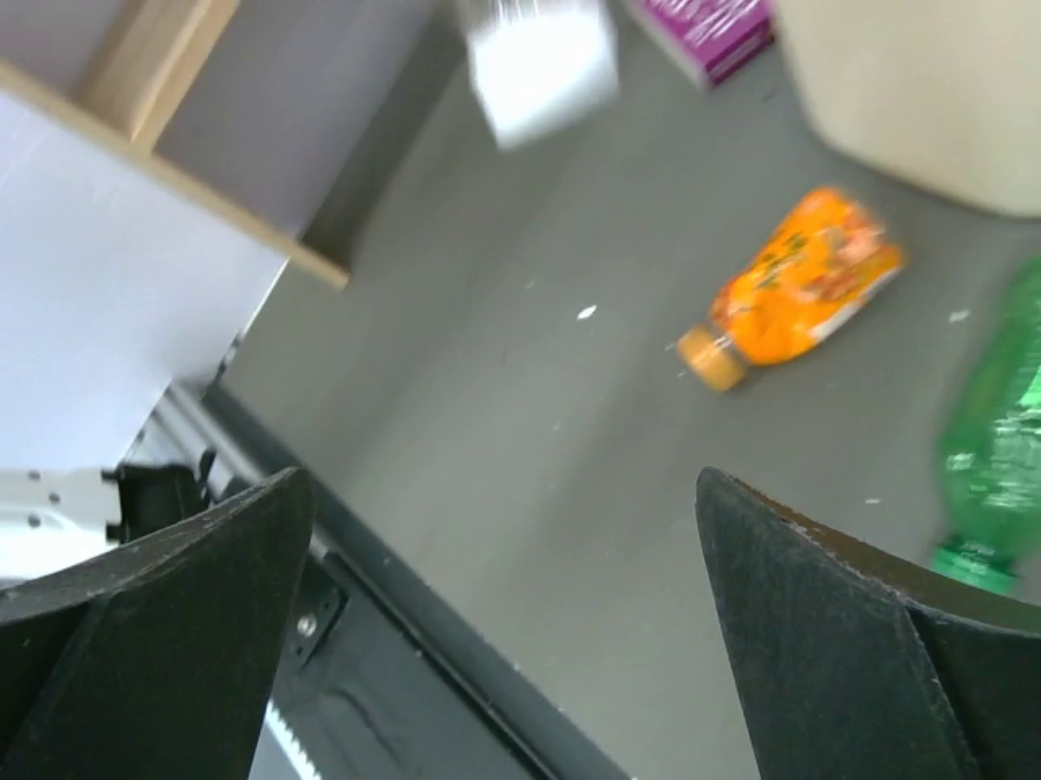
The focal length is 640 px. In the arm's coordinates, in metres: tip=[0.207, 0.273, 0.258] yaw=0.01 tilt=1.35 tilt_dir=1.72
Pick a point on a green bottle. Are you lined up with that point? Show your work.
Green bottle: pixel (988, 454)
Where the gripper would land if it went straight down: (747, 597)
Error right in the picture ~ 0.117 m
Error up in the picture ~ 0.046 m
Picture right, in the arm's axes = (cos(yaw), sin(yaw)) = (cos(0.01), sin(0.01)) = (1.000, 0.010)
Picture up, in the arm's axes = (-sin(yaw), cos(yaw)) = (-0.010, 1.000)
Move = error right * picture right + error up * picture up = 0.117 * (1.000, 0.010) + 0.046 * (-0.010, 1.000) = (0.117, 0.047) m
Target = tip + move = (0.207, 0.273) + (0.117, 0.047) = (0.324, 0.320) m
Distance to move = sqrt(0.117**2 + 0.047**2) = 0.126 m
Lined up (within 0.02 m)? 0.126 >= 0.02, so no
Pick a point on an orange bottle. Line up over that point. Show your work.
Orange bottle: pixel (825, 259)
Where the gripper would land if it went straight down: (747, 597)
Error right in the picture ~ 0.075 m
Error up in the picture ~ 0.151 m
Picture right, in the arm's axes = (cos(yaw), sin(yaw)) = (cos(0.01), sin(0.01)) = (1.000, 0.010)
Picture up, in the arm's axes = (-sin(yaw), cos(yaw)) = (-0.010, 1.000)
Move = error right * picture right + error up * picture up = 0.075 * (1.000, 0.010) + 0.151 * (-0.010, 1.000) = (0.073, 0.152) m
Target = tip + move = (0.207, 0.273) + (0.073, 0.152) = (0.280, 0.425) m
Distance to move = sqrt(0.073**2 + 0.152**2) = 0.169 m
Lined up before the move (within 0.02 m)? 0.169 >= 0.02, so no
